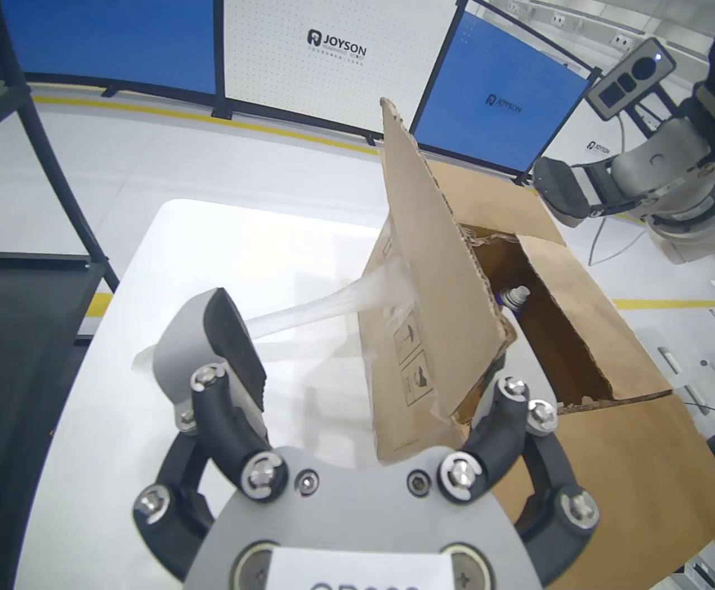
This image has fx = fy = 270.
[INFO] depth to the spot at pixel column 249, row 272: 403 millimeters.
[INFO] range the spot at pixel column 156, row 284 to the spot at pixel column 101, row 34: 2265 millimeters.
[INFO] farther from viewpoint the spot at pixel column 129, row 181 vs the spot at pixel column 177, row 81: The spot at pixel column 177, row 81.
